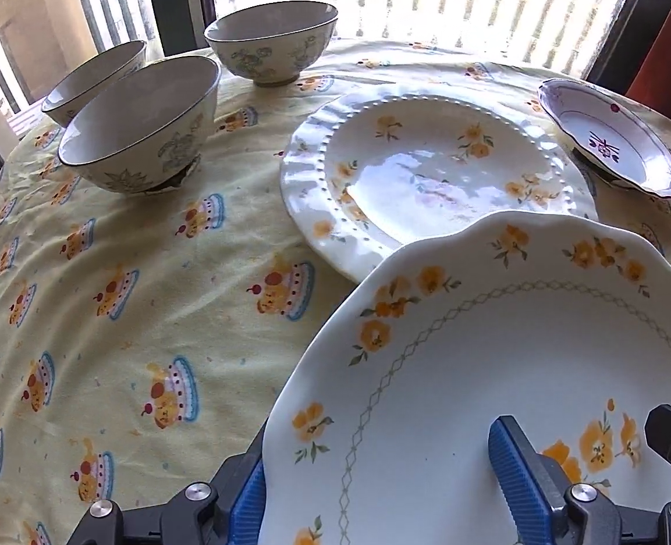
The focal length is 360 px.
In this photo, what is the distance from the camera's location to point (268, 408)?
16.6 cm

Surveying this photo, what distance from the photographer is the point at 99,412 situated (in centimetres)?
16.6

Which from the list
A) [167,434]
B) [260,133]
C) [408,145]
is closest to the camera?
[167,434]

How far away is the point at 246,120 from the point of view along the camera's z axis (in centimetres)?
28.5

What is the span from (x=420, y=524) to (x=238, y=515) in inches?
2.43

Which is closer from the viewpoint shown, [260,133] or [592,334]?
[592,334]

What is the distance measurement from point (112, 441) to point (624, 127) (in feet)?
1.748

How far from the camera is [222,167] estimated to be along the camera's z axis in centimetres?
25.5

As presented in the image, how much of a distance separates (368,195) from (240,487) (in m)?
0.184

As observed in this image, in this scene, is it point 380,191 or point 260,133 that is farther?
point 260,133

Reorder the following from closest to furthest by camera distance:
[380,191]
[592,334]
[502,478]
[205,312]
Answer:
[502,478], [592,334], [205,312], [380,191]

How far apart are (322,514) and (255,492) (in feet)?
0.071

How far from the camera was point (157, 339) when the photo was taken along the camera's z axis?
0.612 feet

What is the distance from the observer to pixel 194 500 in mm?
68

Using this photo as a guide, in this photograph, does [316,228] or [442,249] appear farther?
[316,228]

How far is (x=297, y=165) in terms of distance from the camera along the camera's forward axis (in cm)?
20.5

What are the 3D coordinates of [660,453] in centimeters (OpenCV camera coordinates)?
(11.4, 6.0, 7.5)

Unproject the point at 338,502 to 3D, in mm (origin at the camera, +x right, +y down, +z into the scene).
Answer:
(-1, 65, 88)

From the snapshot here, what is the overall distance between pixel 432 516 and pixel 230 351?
12.9 cm

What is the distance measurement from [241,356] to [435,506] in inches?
4.80

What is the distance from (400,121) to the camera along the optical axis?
25.1 centimetres

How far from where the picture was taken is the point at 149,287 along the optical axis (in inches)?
7.93

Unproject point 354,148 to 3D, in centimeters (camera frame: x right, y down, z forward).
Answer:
(1.1, -8.5, 23.5)
